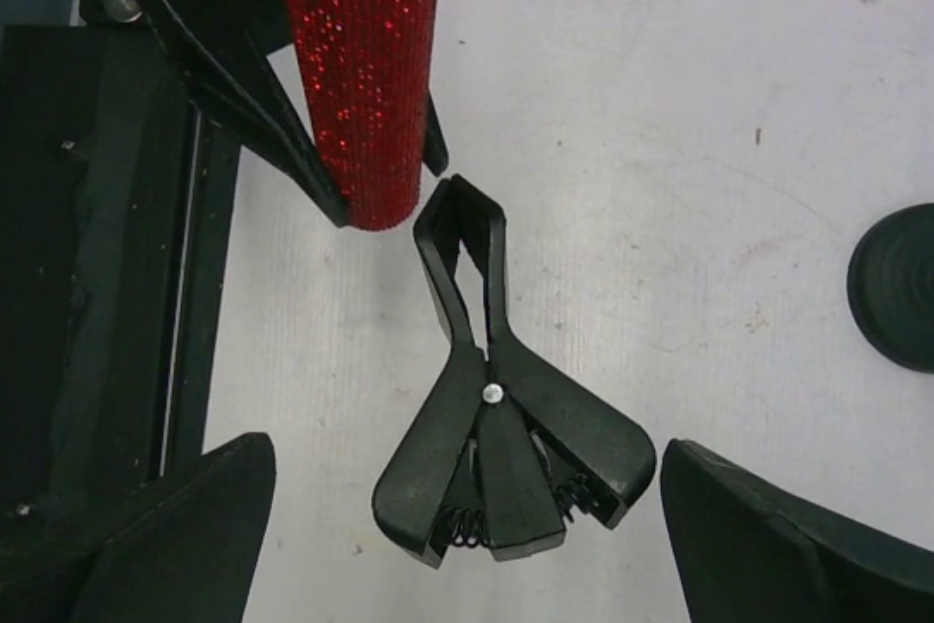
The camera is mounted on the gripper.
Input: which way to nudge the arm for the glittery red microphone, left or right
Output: left
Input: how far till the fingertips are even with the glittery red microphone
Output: 9 cm
